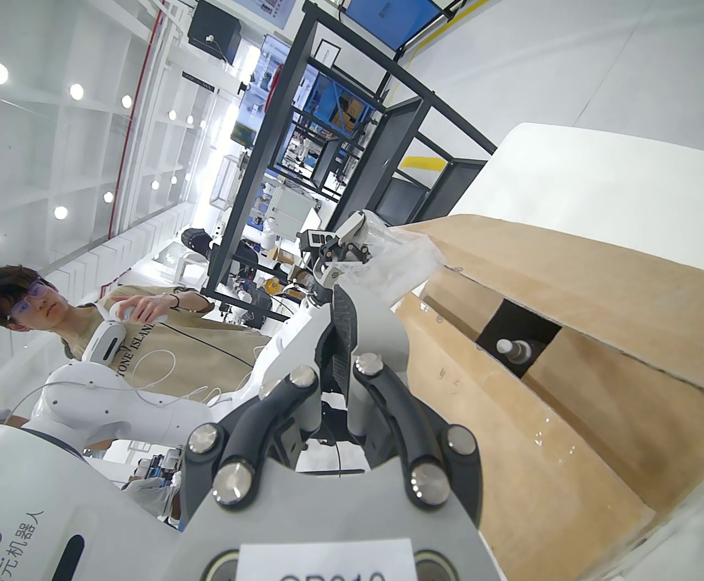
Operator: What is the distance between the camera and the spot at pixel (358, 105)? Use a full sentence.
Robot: From where the picture was taken, the spot at pixel (358, 105) is about 2.994 m away.
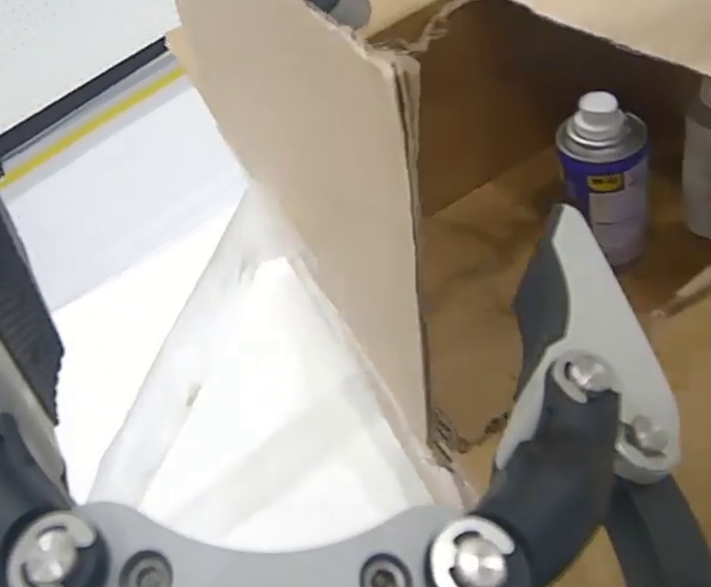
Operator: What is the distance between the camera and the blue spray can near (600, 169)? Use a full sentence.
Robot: From where the picture was taken, the blue spray can near (600, 169) is about 0.311 m away.
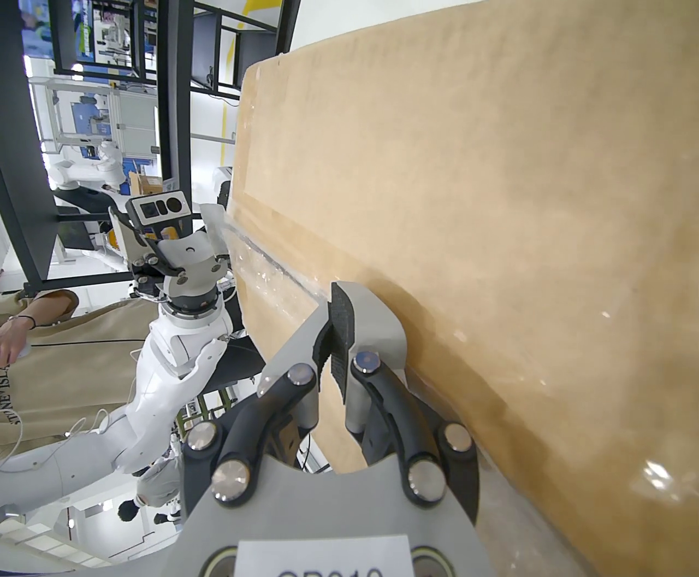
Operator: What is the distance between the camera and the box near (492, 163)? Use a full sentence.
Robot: From where the picture was taken, the box near (492, 163) is about 0.084 m away.
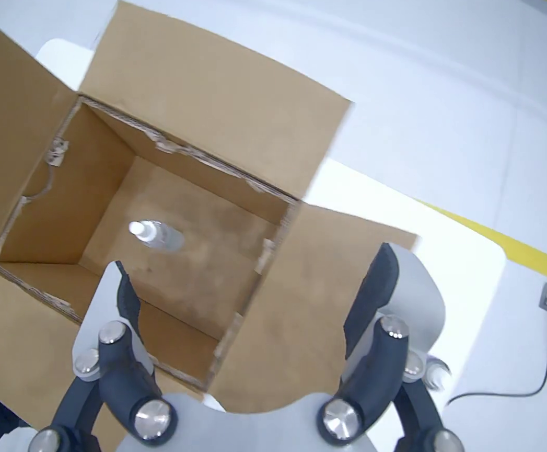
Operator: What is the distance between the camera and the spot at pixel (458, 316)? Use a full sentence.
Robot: From where the picture was taken, the spot at pixel (458, 316) is about 0.449 m away.
